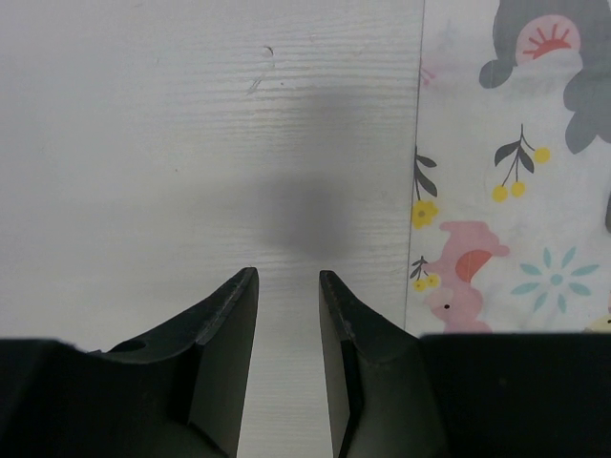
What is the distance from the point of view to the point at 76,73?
17.6 cm

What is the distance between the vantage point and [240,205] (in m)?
0.190

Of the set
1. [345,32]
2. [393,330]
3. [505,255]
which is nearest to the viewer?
[393,330]

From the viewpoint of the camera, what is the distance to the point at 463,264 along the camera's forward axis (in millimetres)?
192

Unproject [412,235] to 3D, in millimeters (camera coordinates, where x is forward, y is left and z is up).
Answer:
(189, -56, 0)

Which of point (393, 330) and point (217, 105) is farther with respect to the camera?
point (217, 105)

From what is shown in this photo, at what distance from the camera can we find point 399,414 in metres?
0.047

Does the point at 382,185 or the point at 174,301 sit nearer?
the point at 382,185

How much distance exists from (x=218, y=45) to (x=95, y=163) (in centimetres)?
8.6

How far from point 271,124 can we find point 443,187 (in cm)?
8.8

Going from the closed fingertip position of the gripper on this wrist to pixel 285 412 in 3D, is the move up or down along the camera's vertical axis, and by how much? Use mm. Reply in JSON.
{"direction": "down", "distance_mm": 91}

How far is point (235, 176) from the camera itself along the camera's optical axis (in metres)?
0.186

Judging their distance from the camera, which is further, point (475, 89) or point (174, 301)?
point (174, 301)

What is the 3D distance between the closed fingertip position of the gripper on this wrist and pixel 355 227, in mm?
56

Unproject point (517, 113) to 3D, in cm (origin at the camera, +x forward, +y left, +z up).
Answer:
(16.9, -9.9, 5.6)

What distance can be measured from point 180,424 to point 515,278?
18.4 centimetres

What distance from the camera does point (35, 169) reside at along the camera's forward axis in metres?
0.191

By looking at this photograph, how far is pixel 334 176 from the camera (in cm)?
18.3

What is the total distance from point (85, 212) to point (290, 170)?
0.112 m

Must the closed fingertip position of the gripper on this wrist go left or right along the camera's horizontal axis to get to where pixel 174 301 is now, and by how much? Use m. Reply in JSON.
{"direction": "left", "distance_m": 0.066}

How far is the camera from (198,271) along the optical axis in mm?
202

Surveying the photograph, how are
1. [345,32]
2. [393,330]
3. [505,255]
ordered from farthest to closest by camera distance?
[505,255]
[345,32]
[393,330]

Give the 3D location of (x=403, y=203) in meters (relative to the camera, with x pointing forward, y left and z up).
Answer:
(0.185, -0.050, 0.016)

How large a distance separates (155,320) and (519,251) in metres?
0.200

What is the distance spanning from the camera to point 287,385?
0.221 metres

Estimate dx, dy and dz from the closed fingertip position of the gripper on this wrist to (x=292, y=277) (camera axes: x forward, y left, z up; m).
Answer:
(0.051, -0.001, -0.005)

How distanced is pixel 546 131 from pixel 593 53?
0.114 ft
